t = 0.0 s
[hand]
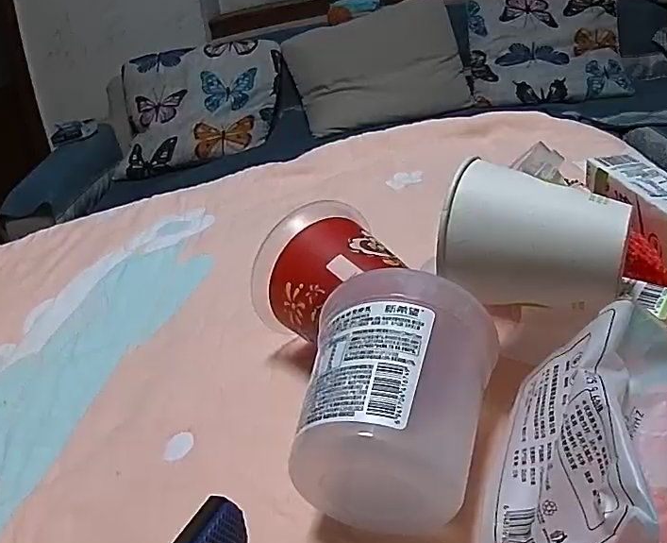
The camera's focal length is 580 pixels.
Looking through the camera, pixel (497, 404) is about 296 mm away.
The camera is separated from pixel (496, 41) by 1956 mm.
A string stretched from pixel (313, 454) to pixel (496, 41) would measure 2047 mm.
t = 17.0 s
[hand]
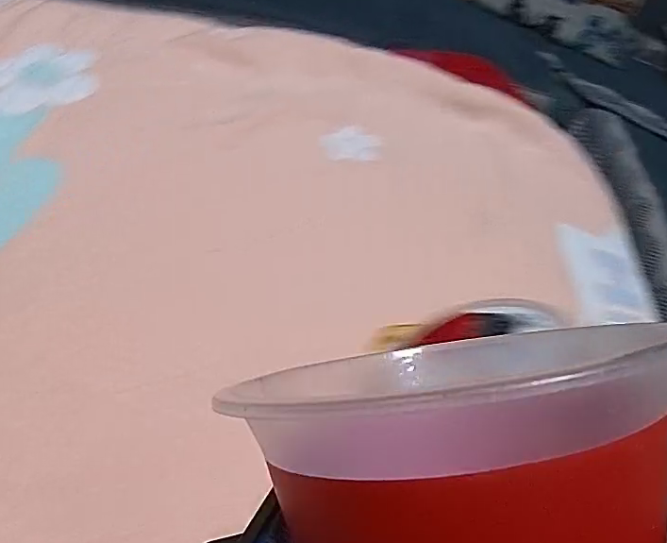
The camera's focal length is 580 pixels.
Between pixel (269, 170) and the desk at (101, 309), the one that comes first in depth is the desk at (101, 309).
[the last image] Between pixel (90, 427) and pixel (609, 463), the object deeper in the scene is pixel (90, 427).
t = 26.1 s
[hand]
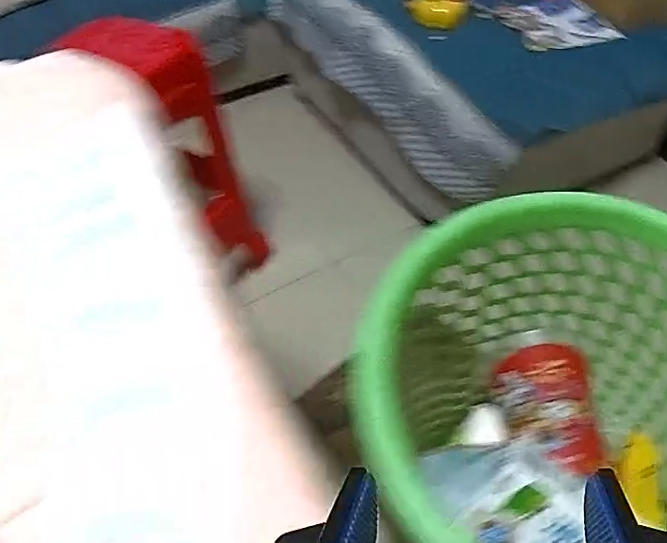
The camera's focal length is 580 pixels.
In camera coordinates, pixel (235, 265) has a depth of 1140 mm.
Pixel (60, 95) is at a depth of 375 mm.
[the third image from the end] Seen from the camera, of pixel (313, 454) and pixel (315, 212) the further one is pixel (315, 212).
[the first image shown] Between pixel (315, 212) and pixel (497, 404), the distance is 153 mm.
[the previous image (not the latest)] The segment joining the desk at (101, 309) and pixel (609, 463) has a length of 271 mm.
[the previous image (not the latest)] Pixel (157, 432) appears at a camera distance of 255 mm.
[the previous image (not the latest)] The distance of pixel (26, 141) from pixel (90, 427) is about 205 mm.
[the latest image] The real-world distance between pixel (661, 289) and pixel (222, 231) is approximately 803 mm.
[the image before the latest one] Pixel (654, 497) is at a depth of 71 mm.
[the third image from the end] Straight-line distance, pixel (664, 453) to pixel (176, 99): 2004 mm.
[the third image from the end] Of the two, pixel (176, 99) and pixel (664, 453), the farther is pixel (176, 99).
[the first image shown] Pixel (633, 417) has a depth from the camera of 206 mm.
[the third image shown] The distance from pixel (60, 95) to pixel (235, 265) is 773 mm.
